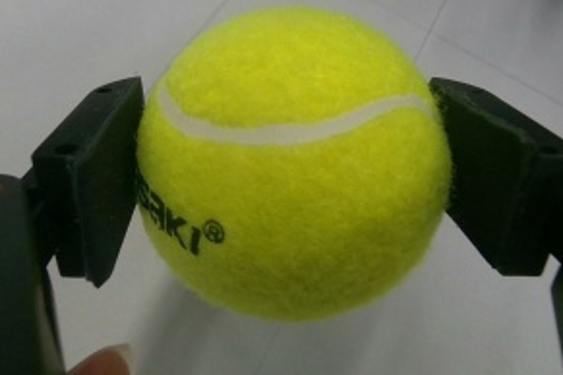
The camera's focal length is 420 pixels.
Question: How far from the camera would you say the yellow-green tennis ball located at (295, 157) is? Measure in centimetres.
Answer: Approximately 7.6 cm

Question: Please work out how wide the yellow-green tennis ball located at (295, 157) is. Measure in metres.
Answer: Approximately 0.067 m

